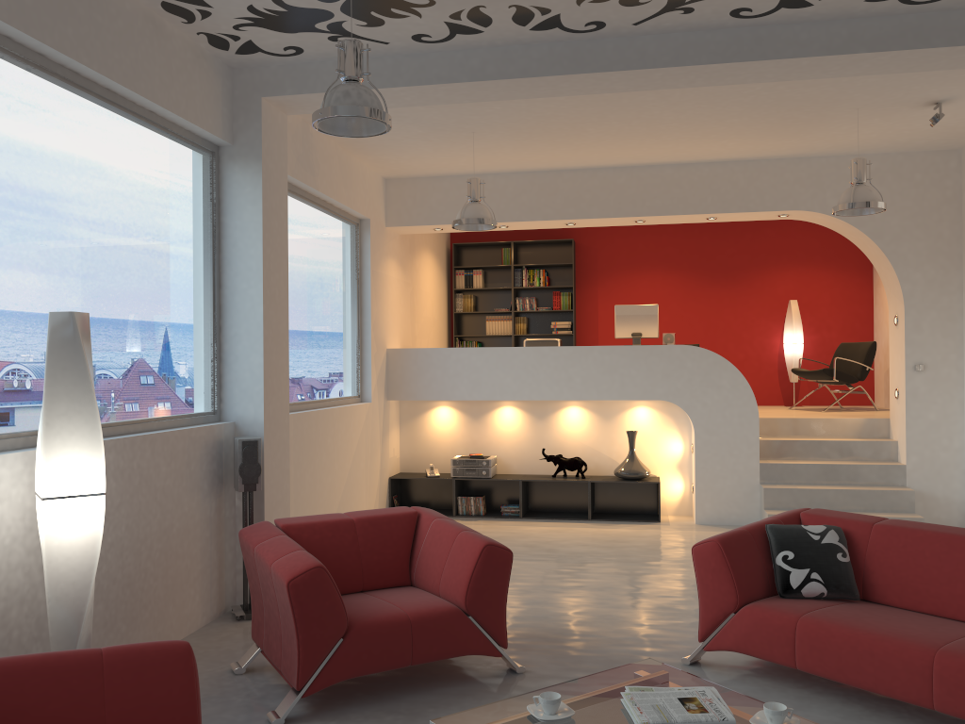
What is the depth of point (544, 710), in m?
2.97
